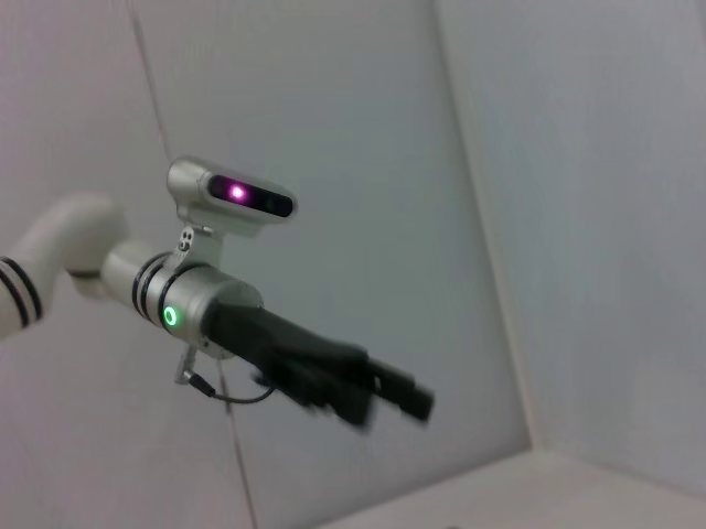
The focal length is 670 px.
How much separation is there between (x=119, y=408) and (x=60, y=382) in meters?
0.07

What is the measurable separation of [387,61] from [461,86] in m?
0.12

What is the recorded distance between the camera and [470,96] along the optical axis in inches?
38.34

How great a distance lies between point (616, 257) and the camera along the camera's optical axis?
799 millimetres

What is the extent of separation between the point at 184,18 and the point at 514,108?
1.450 feet

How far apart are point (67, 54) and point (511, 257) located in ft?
2.09

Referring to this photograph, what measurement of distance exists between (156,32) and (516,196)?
0.52m

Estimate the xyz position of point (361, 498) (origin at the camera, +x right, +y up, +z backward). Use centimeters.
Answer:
(0.1, -31.2, -89.9)

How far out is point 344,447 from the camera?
896 millimetres

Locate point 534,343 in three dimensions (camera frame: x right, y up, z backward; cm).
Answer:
(25.2, -11.2, -97.2)

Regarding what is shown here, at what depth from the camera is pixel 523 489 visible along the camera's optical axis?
84.3 centimetres

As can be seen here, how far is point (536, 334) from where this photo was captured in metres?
0.96

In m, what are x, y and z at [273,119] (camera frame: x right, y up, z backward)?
(-0.115, 0.192, -0.876)

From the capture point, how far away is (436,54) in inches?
37.86

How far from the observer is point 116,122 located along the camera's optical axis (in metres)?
0.81

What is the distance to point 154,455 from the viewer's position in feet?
2.67

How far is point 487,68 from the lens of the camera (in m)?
0.94

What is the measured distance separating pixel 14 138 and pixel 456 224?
576 mm
